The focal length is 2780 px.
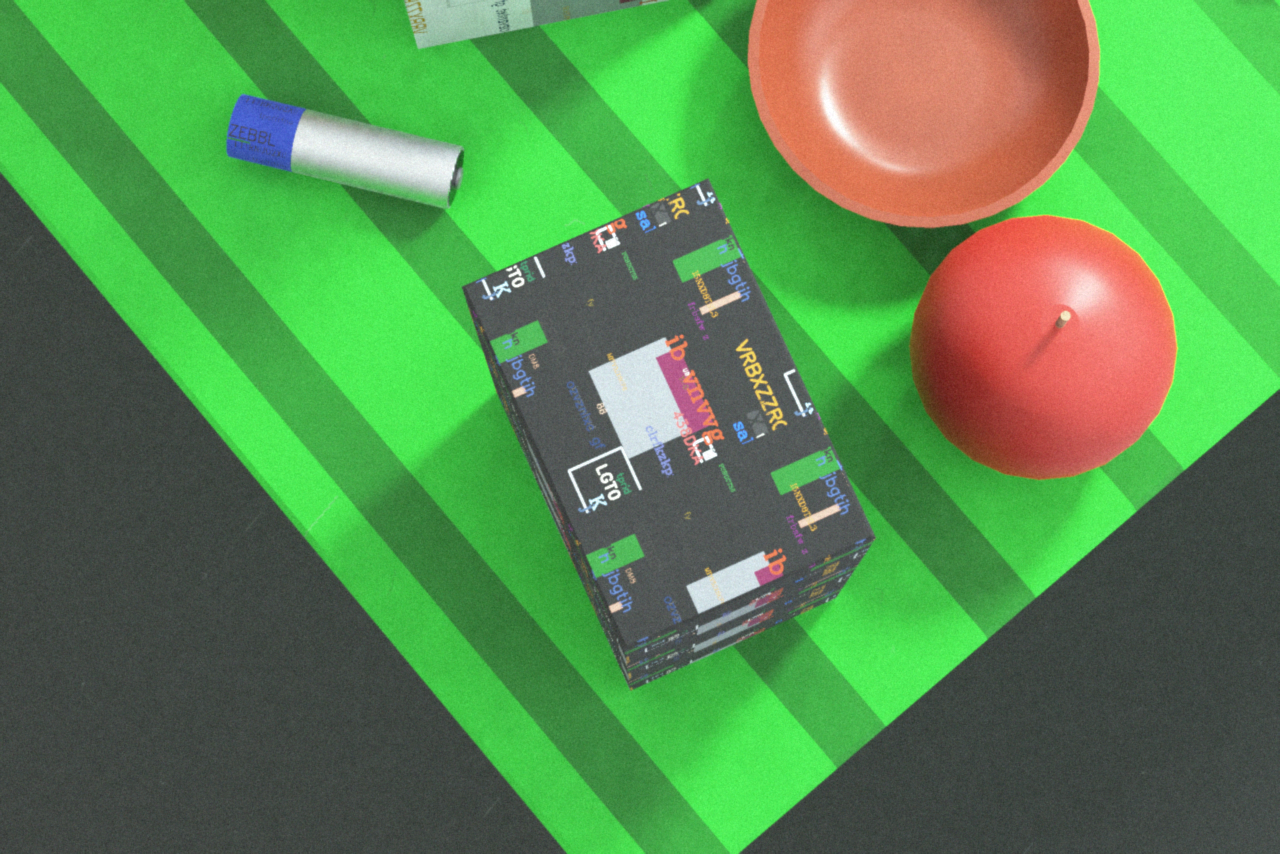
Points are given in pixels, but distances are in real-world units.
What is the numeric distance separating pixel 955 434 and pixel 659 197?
116mm

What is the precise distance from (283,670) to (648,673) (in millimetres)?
682

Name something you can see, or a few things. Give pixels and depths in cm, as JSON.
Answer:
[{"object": "bowl", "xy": [924, 99], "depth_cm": 79.6}]

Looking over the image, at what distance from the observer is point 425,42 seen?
798mm

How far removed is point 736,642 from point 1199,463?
26.97 inches

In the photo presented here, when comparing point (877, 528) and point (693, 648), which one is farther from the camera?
point (877, 528)

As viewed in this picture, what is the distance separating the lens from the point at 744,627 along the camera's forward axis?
73.0cm

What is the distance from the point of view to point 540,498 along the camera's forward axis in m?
0.783

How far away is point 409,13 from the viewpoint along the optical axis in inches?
30.31

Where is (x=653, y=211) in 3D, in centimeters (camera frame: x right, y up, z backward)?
(0.3, 5.0, -64.8)

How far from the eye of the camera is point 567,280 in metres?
0.646

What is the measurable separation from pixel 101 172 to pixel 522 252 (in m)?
0.123

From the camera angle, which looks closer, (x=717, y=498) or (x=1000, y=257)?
(x=717, y=498)

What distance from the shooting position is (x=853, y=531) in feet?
2.087

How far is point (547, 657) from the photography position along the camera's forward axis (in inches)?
30.54

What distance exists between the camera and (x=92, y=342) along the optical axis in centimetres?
142.0

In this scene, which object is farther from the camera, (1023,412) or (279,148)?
(279,148)

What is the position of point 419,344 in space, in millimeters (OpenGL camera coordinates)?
(-63, 23, -790)
